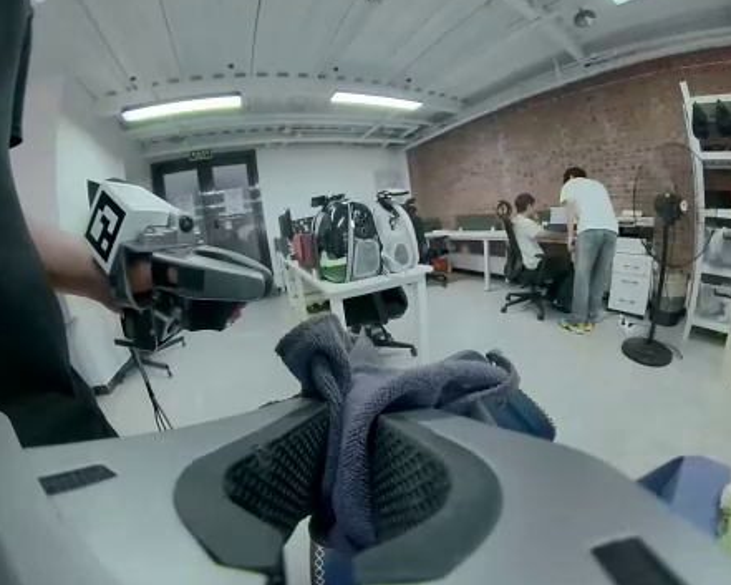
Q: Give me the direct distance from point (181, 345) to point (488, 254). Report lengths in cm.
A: I get 401.7 cm.
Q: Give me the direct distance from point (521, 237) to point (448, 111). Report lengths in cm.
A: I get 266.0 cm.
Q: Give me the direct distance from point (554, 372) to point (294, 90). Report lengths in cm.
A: I get 374.4 cm.
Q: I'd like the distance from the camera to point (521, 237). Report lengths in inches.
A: 89.3 in or so.
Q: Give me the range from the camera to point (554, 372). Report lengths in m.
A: 1.532 m from the camera.
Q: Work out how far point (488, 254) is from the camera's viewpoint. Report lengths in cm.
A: Close to 321.4 cm.
